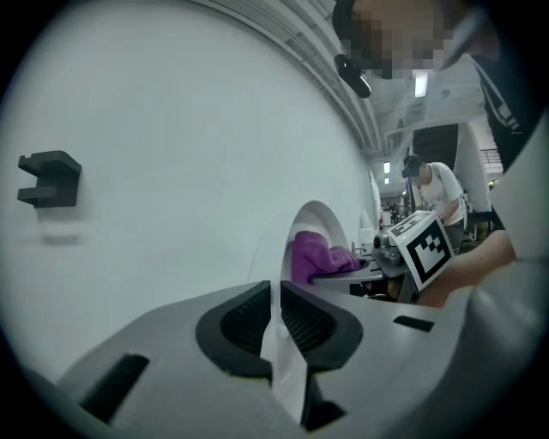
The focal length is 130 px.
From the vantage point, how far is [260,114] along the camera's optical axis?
49.4 centimetres

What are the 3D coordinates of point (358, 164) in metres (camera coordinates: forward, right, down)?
(1.850, 1.394, -0.923)

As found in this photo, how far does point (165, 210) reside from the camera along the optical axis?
26.5 centimetres

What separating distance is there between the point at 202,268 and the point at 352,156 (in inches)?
84.71

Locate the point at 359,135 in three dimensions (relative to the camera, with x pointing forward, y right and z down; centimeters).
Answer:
(186.1, 155.1, -153.8)

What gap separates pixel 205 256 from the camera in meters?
0.329

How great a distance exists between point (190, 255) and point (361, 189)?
2.277 meters

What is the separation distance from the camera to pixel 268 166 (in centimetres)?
51.1

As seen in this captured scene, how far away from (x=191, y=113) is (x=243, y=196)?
0.324 m

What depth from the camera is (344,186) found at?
46.39 inches

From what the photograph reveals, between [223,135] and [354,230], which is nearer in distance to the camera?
[223,135]

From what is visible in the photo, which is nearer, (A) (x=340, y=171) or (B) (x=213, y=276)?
(B) (x=213, y=276)

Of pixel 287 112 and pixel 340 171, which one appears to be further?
pixel 340 171

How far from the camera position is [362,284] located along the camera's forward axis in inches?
5.33

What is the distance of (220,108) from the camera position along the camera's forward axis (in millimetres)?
364

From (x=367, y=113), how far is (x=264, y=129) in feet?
6.692

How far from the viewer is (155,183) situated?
247 millimetres

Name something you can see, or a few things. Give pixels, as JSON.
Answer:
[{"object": "cloth", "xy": [318, 255]}, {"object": "person", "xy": [437, 189]}]
